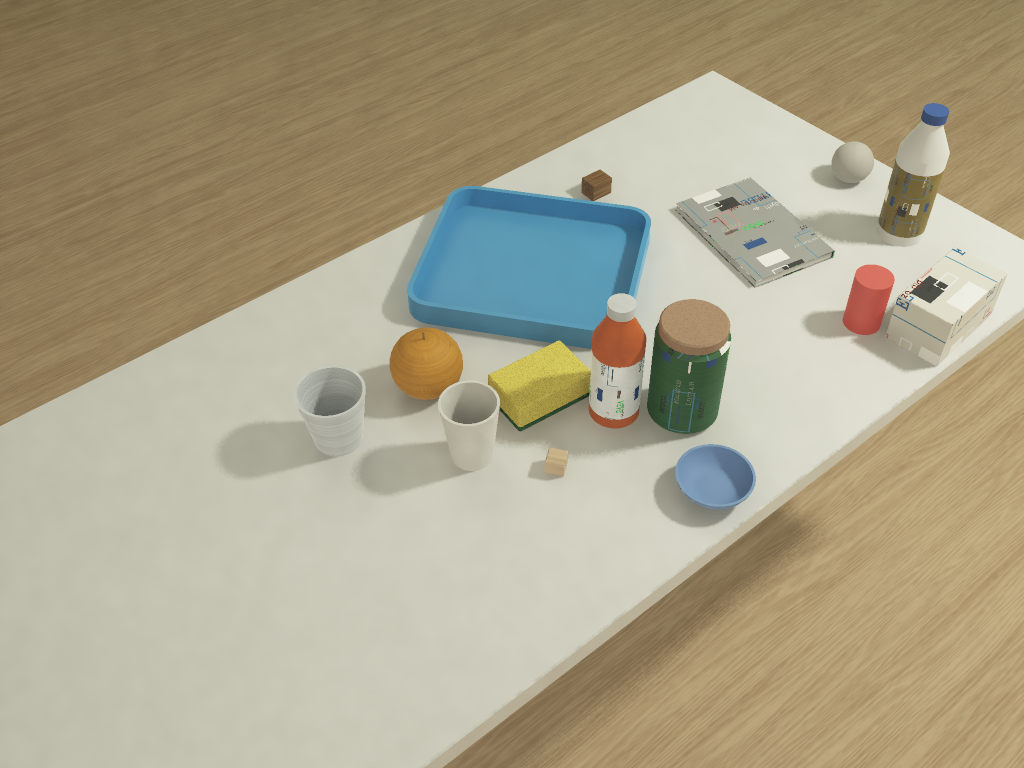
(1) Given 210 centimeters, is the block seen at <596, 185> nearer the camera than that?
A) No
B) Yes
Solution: B)
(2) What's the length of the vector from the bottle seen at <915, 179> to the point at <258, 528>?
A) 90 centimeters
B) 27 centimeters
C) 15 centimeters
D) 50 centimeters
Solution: A)
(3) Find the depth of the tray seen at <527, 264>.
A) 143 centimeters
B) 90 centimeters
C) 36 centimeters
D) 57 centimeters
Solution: A)
